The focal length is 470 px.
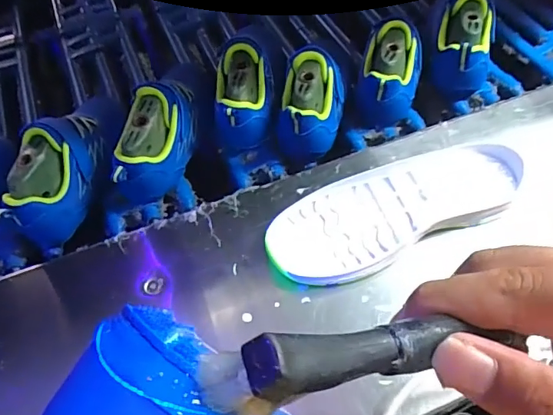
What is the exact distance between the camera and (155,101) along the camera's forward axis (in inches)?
18.20

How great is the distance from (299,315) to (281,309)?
0.050 ft

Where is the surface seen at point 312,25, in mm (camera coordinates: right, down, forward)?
(51, -259, 670)

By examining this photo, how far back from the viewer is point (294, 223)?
421 millimetres

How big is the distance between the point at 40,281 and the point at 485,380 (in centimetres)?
38.0

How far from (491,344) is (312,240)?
269 millimetres

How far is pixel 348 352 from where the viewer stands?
12.7 cm

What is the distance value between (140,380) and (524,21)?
2.313ft

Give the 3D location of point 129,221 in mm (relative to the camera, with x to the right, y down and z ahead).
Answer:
(-154, 15, 491)

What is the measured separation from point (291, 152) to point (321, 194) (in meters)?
0.10

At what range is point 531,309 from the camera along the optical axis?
153mm

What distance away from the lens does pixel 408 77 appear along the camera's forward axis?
1.690 ft

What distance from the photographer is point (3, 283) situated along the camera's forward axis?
410 mm

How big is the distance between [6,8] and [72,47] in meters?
0.15

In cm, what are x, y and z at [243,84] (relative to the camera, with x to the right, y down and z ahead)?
(-3.4, -12.5, 47.6)

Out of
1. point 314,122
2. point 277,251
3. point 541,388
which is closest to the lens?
point 541,388

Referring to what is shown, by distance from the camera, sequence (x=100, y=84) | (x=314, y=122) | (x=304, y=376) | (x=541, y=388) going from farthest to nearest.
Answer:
(x=100, y=84)
(x=314, y=122)
(x=541, y=388)
(x=304, y=376)

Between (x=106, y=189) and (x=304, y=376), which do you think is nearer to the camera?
(x=304, y=376)

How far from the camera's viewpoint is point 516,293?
155 millimetres

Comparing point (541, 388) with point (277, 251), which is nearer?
point (541, 388)

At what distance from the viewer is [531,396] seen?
13.4 centimetres

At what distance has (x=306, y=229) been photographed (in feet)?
1.37

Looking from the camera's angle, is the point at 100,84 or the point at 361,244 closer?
the point at 361,244
